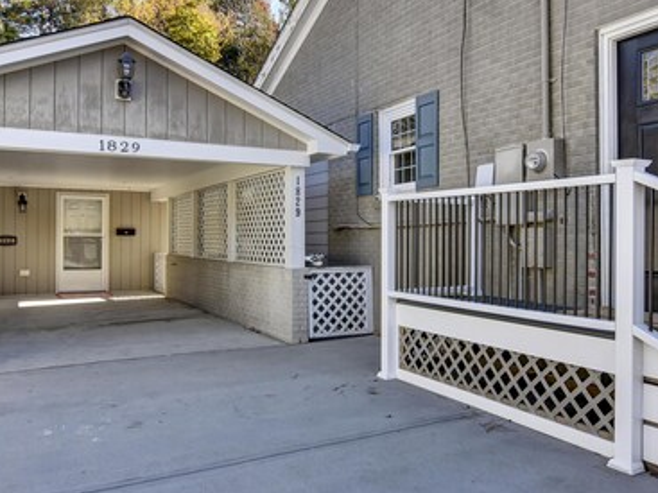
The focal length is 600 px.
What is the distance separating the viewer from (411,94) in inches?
297

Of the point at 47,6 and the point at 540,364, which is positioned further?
the point at 47,6

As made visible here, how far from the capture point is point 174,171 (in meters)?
9.60

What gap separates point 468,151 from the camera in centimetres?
653

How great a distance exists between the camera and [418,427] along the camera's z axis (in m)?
4.20

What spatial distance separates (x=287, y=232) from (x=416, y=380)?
2.85 meters

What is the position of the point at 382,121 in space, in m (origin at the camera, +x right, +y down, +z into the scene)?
(0.73, -1.71, 8.18)

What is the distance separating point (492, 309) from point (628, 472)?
4.74ft

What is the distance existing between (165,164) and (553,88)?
5259mm

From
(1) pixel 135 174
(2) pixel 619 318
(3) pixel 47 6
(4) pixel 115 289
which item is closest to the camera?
(2) pixel 619 318

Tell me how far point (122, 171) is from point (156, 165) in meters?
1.30

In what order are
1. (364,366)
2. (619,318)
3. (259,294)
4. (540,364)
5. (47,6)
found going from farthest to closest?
(47,6)
(259,294)
(364,366)
(540,364)
(619,318)

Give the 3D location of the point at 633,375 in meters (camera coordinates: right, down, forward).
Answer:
(1.73, 0.73, 3.41)

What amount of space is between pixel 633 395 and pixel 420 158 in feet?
14.5

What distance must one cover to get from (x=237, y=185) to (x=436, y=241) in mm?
4521

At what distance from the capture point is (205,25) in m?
19.7

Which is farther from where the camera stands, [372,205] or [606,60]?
[372,205]

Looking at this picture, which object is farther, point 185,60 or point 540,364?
point 185,60

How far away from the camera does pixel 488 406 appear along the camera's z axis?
453 centimetres

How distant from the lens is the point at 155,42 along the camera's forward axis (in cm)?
630

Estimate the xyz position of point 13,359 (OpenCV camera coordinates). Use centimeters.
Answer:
(-334, 119, 652)

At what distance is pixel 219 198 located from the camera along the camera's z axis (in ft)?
33.0

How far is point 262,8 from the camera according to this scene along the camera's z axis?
22302 millimetres
